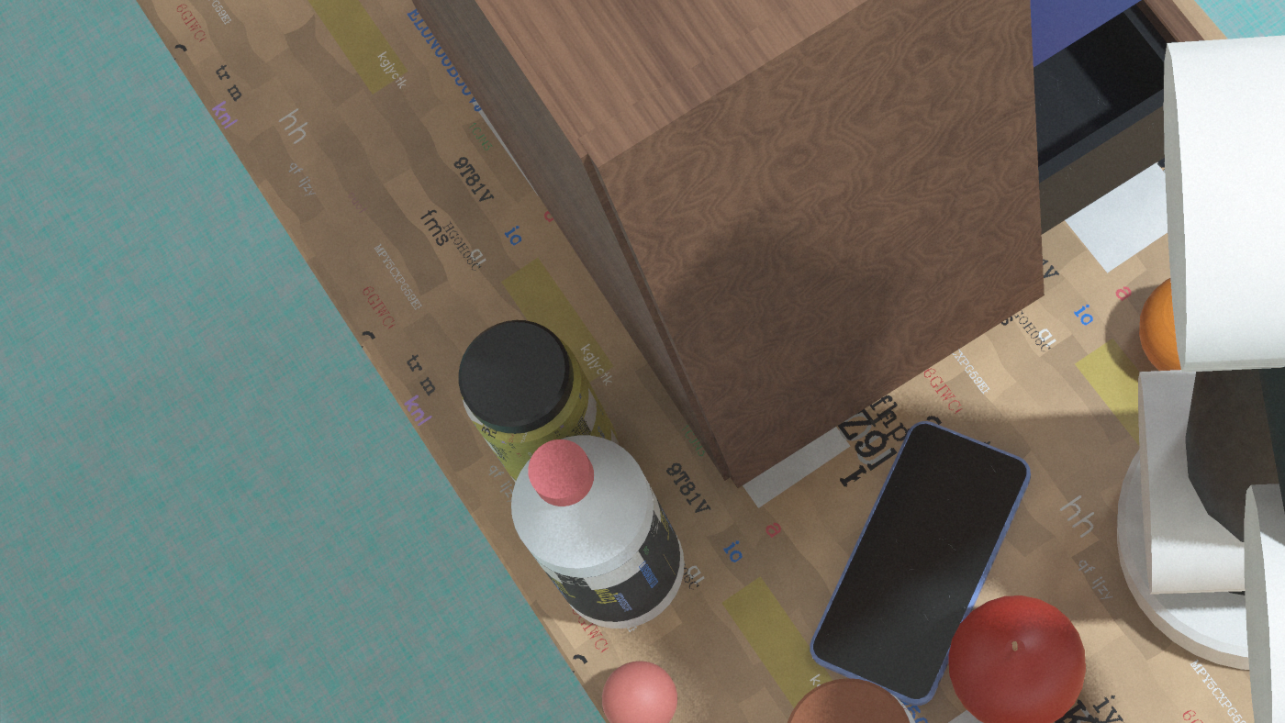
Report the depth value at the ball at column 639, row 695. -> 131 centimeters
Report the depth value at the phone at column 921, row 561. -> 135 centimeters
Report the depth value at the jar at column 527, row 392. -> 128 centimeters
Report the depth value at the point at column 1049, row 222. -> 138 centimeters
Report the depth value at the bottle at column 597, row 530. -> 124 centimeters
